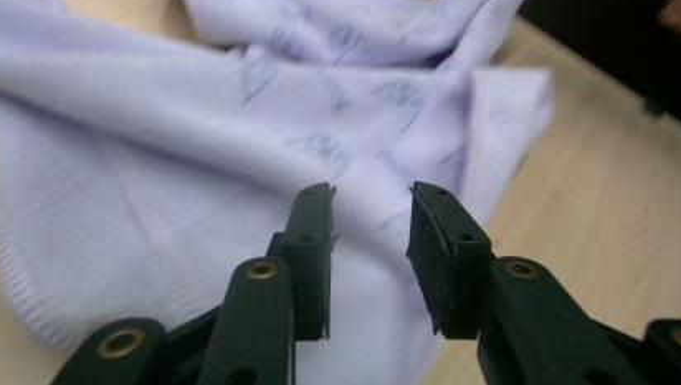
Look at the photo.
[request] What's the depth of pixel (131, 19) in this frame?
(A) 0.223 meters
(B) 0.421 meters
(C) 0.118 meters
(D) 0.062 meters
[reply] (A)
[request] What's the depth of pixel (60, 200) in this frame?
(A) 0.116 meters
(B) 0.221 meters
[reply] (A)
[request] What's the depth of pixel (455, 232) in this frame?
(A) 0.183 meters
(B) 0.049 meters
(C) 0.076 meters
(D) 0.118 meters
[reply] (C)
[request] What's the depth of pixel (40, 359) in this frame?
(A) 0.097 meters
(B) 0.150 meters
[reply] (A)
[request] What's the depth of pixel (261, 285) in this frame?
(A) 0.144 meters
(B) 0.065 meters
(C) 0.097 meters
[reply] (B)
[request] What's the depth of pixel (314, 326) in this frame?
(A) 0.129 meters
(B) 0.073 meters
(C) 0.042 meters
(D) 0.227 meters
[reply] (B)
